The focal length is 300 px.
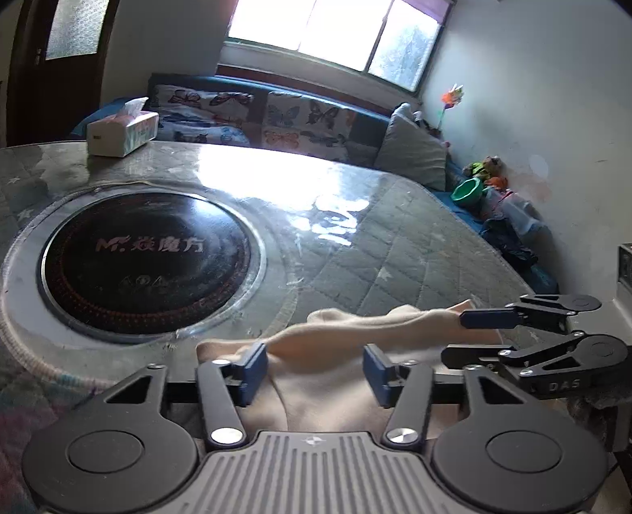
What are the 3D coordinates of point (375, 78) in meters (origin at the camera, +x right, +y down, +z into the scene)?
(0.598, -1.814, 2.626)

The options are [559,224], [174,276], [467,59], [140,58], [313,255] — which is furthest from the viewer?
[467,59]

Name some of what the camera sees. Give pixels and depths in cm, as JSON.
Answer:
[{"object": "round black cooktop", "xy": [145, 251], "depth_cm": 25.8}, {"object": "cream garment", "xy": [329, 381], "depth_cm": 18.0}, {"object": "tissue box", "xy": [123, 129], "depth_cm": 37.4}, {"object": "quilted table", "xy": [394, 243], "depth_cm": 41.6}]

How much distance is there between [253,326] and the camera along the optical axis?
22.6 cm

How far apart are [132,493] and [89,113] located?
2292mm

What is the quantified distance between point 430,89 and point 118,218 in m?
3.299

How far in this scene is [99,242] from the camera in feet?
0.808

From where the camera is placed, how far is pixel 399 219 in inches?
19.75

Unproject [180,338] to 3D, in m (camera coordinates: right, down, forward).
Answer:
(-0.098, 0.058, 0.196)

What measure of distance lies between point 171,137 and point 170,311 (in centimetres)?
146.0

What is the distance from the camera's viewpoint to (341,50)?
7.922 feet

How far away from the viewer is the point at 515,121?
6.032 feet

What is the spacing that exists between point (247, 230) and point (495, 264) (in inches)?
17.49

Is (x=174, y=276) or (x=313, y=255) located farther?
(x=313, y=255)

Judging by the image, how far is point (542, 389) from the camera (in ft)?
0.408

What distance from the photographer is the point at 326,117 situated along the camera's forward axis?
72.03 inches

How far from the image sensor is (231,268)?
277 millimetres

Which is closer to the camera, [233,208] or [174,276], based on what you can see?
[174,276]
